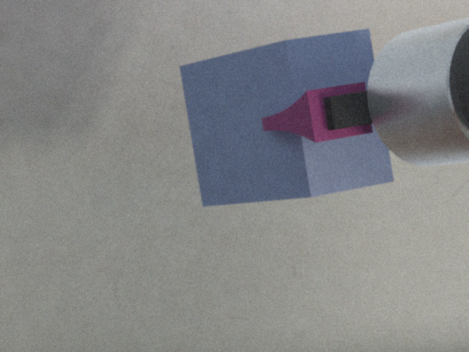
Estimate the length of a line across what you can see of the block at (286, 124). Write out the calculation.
Physical size ≈ 7.7 cm
Opposite edges: (273, 43), (298, 198)
Apparent size = √((298 − 273)² + (198 − 43)²) = 157 px
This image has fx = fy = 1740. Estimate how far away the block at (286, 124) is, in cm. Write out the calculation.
Depth = focal length × physical size / apparent size = 1740 × 7.7 / 157 = 85.3 cm
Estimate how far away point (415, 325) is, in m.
1.24
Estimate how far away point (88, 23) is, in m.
1.04
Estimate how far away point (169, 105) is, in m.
1.08
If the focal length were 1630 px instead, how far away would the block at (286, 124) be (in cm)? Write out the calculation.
Depth = focal length × physical size / apparent size = 1630 × 7.7 / 157 = 79.9 cm
